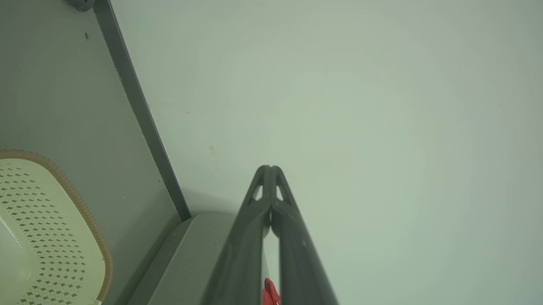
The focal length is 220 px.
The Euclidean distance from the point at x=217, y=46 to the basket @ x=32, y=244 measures 56.3cm.
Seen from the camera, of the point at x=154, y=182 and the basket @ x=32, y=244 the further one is the point at x=154, y=182.
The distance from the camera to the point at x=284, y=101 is 59.3cm.
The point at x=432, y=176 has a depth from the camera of 62.4cm.
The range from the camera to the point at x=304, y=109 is 59.6cm.
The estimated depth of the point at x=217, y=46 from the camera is 54.8cm.
